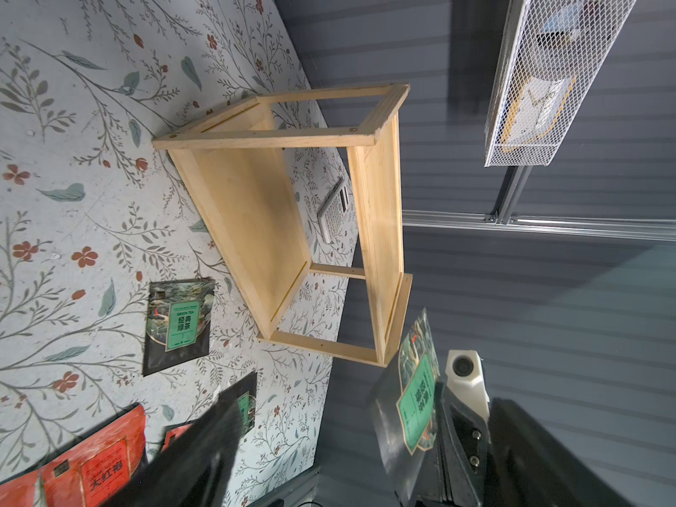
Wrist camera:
the spot at pixel column 462, row 58 vs the spot at pixel column 508, row 192 nearer camera - The spot at pixel column 462, row 58.
the spot at pixel column 242, row 377 z-depth - 45.6 cm.
the spot at pixel column 72, row 174 camera depth - 24.6 cm.
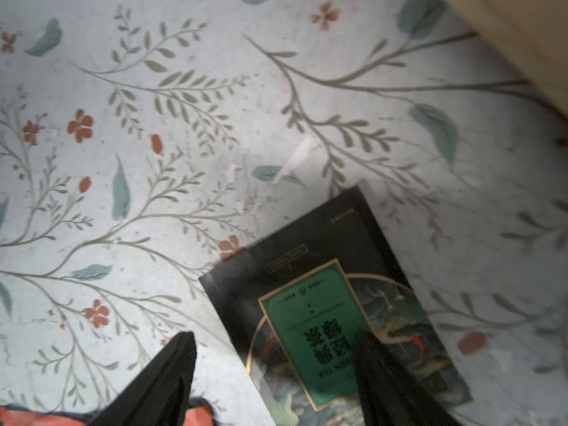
the spot at pixel column 524, row 413 vs the spot at pixel column 30, row 43 nearer camera - The spot at pixel column 524, row 413.
the spot at pixel column 268, row 45 z-depth - 10.3 cm.
the spot at pixel column 442, row 66 camera depth - 9.1 cm.
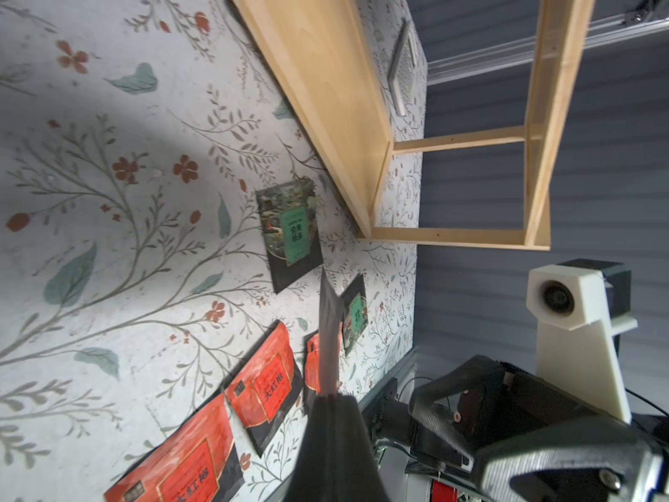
the spot at pixel column 634, row 416 vs the spot at pixel column 463, row 331 nearer camera - The spot at pixel column 634, row 416.
the spot at pixel column 406, row 418 z-depth - 49.9 cm.
the spot at pixel column 70, row 325 camera depth - 13.6 cm.
